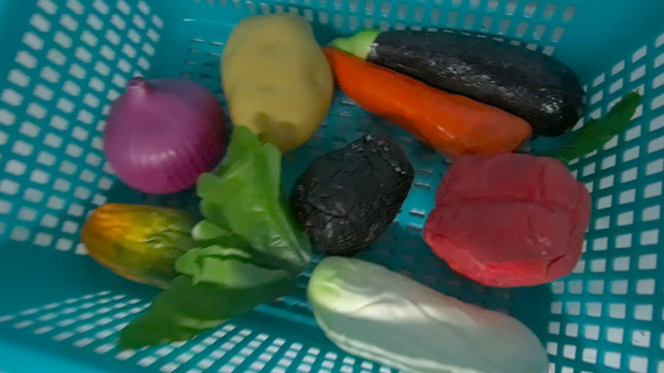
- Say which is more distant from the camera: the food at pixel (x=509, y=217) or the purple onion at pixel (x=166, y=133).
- The purple onion
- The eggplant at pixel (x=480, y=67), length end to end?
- About 0.124 m
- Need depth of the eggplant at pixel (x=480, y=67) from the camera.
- About 0.249 m
